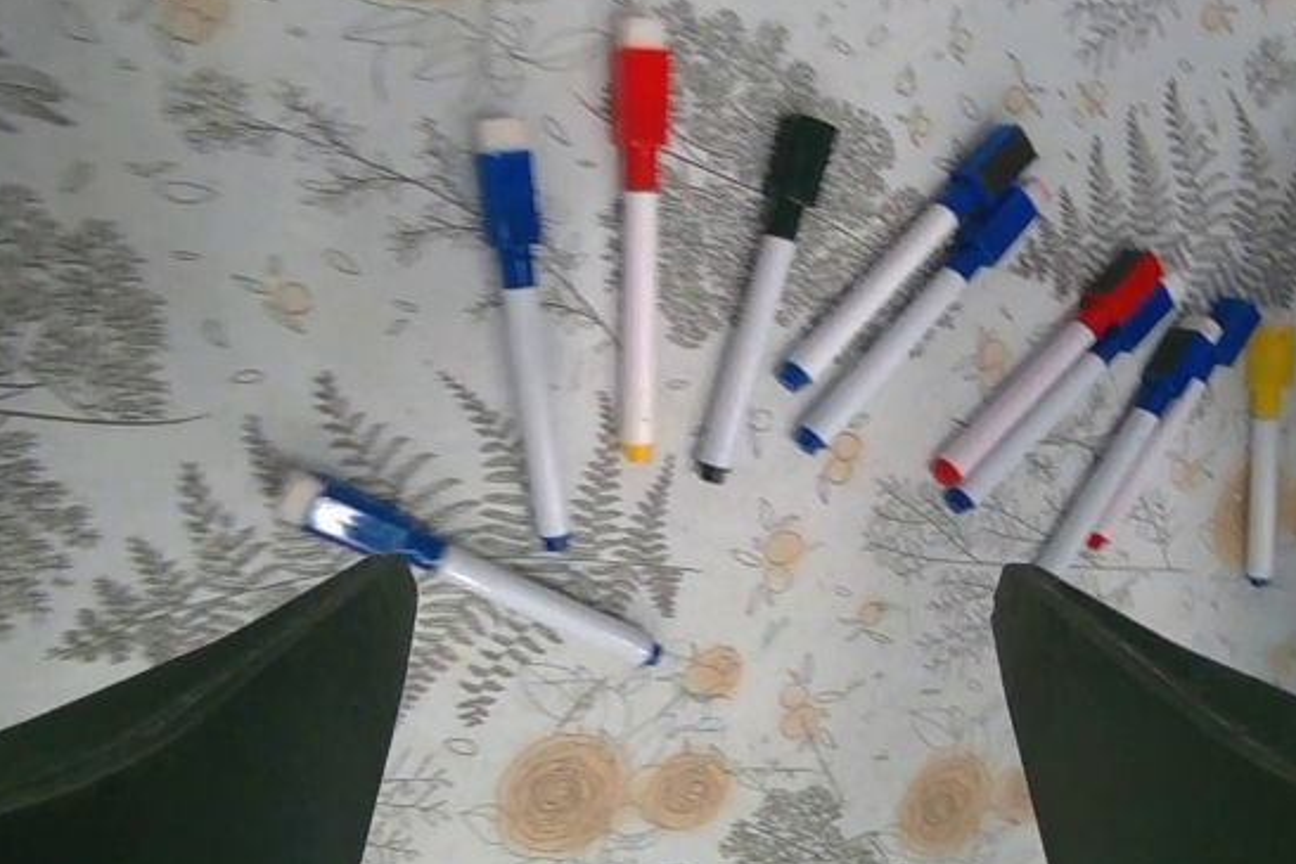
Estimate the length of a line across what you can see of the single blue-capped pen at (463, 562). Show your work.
Physical span ~ 10.9 cm
Endpoints: (283, 490), (654, 639)
Span in pixels = sqrt((654 - 283)**2 + (639 - 490)**2) = 400 px
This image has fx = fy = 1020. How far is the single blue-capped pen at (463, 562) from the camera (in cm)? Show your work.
Depth = focal length * physical span / span in pixels = 1020 * 10.9 / 400 = 27.8 cm
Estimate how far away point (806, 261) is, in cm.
29.7
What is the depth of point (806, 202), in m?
0.279
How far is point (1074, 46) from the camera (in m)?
0.321
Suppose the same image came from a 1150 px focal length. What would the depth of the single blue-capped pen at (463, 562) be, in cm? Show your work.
Depth = focal length * physical span / span in pixels = 1150 * 10.9 / 400 = 31.3 cm
